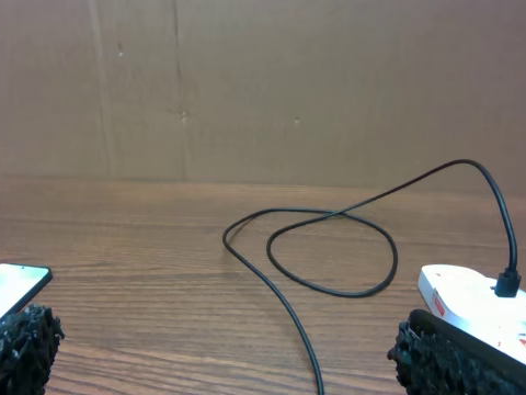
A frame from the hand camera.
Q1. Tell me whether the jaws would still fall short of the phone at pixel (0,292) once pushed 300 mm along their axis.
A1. No.

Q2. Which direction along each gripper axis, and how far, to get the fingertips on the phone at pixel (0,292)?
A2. 0.247 m left / 0.176 m down / 0.223 m forward.

